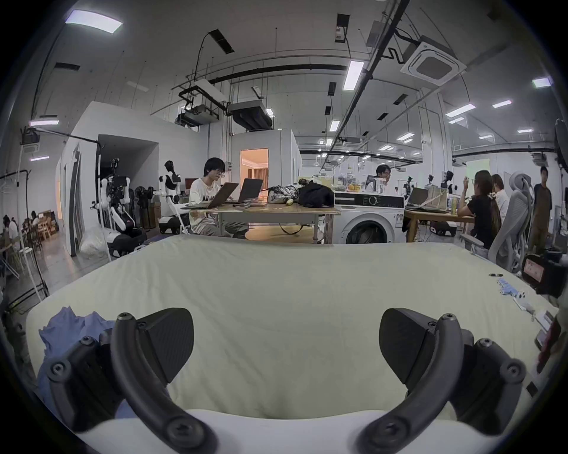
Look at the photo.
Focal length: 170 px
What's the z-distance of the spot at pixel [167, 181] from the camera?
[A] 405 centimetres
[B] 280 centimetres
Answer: [B] 280 centimetres
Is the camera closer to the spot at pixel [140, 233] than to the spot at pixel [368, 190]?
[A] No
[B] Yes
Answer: [A] No
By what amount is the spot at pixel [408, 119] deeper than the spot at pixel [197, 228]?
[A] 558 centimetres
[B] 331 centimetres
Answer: [B] 331 centimetres
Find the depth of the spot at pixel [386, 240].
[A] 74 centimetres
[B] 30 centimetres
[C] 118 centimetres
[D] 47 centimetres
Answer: [C] 118 centimetres
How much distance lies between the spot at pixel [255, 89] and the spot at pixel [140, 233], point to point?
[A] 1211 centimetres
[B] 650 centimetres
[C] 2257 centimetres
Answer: [B] 650 centimetres
